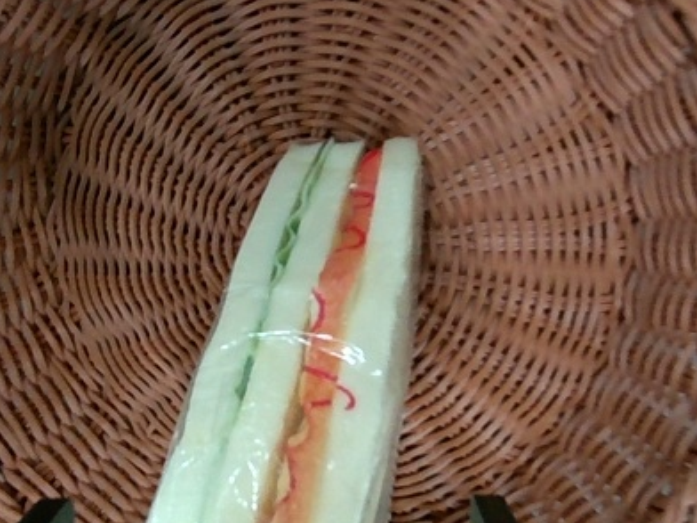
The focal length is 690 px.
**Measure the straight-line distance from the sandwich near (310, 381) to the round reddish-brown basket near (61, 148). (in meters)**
0.146 m

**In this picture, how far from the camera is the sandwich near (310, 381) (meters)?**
0.175 m

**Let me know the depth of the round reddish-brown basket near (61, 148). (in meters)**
0.256 m

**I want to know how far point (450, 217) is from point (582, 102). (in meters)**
0.059 m

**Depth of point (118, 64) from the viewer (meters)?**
0.248 m

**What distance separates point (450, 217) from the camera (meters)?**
0.245 m

